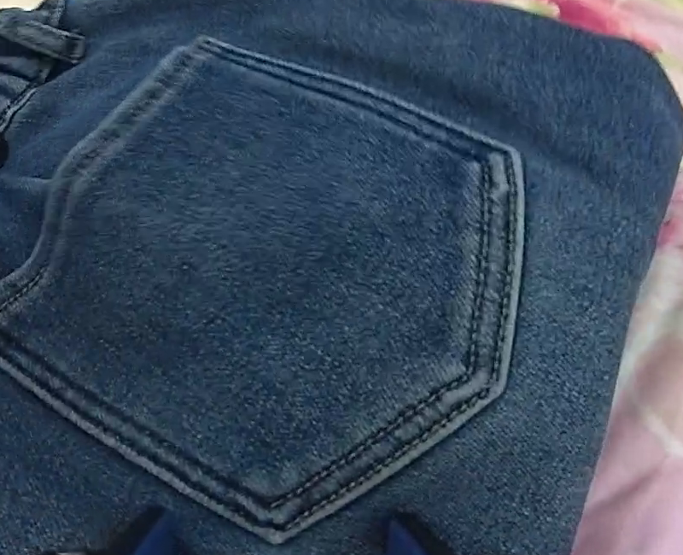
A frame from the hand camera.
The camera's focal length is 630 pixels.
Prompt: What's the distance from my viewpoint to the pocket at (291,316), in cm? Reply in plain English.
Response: The pocket at (291,316) lies at roughly 14.0 centimeters from the camera.

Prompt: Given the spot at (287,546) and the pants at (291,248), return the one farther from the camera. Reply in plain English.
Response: Of the spot at (287,546) and the pants at (291,248), the one sitting further away is the pants at (291,248).

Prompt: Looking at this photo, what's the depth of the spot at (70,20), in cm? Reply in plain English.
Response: Measured from the camera, the spot at (70,20) is 23.6 centimeters away.

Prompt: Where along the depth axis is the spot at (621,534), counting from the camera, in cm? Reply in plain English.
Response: The estimated depth of the spot at (621,534) from the camera is 15.4 centimeters.

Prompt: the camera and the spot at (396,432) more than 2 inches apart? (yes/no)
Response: Yes

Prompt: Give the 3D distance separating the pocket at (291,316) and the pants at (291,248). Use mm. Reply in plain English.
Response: From the pocket at (291,316) to the pants at (291,248) it is 18 millimeters.

